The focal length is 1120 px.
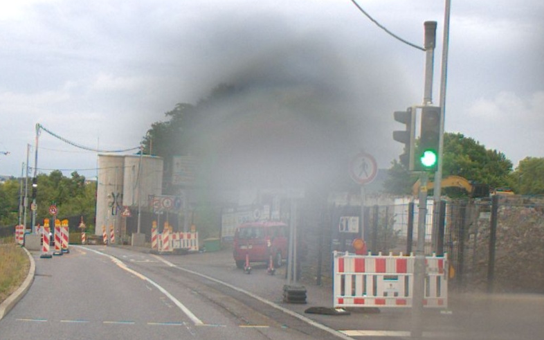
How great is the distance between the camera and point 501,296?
23333 millimetres

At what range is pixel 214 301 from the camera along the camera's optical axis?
2327cm

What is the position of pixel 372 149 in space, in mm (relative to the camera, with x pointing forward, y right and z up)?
(21939, 1931, 356)

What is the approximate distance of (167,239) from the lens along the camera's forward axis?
5837 centimetres

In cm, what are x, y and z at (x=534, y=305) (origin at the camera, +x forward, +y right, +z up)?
(2202, 502, -248)

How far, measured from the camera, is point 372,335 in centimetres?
1599

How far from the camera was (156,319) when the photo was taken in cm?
1835

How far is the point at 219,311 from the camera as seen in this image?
2049 centimetres

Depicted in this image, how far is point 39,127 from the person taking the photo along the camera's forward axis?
6165 centimetres

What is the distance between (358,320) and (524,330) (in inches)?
109

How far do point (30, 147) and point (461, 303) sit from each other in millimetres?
57388

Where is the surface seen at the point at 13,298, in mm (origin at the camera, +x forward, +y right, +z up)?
(20725, -4879, -2310)

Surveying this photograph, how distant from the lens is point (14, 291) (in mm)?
23140

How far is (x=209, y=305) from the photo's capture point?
72.8 feet
